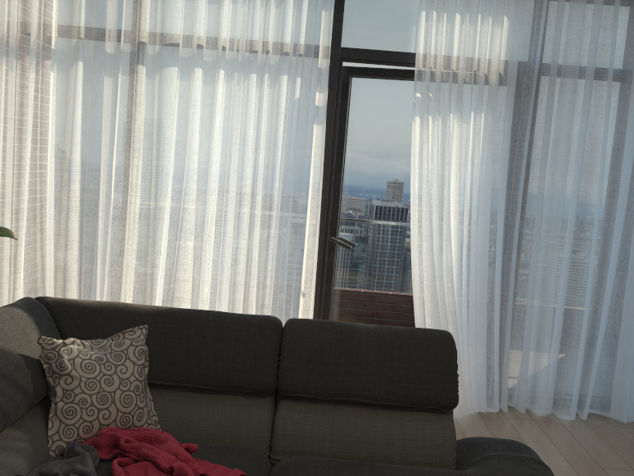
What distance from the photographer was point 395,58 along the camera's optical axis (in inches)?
169

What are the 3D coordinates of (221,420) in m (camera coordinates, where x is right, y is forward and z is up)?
(-0.33, 2.52, -0.64)

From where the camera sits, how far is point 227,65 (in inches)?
162

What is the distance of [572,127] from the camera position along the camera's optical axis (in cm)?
412

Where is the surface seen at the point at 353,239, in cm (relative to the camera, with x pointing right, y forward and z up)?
(23, 464, -1)

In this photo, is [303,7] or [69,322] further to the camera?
[303,7]

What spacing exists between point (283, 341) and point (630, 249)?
2483 millimetres

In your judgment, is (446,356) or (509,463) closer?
(509,463)

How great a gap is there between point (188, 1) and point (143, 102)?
0.62 meters

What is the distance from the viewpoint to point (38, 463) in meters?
2.13

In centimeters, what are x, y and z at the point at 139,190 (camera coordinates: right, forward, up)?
(-102, 415, 27)

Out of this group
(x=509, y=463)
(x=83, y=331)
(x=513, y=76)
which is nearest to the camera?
(x=509, y=463)

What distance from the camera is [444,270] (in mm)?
4051

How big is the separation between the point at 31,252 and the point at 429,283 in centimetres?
229

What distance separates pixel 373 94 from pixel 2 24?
2.19 meters

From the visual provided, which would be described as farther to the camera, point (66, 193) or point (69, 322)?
point (66, 193)

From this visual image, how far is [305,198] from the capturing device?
169 inches

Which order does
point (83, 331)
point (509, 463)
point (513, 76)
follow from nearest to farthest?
point (509, 463) < point (83, 331) < point (513, 76)

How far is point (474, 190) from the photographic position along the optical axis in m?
4.07

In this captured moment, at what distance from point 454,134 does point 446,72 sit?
13.7 inches

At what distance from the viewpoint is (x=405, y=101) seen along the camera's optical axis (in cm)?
451

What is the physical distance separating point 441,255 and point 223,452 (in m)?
2.05

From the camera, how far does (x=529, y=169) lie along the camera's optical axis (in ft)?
13.8
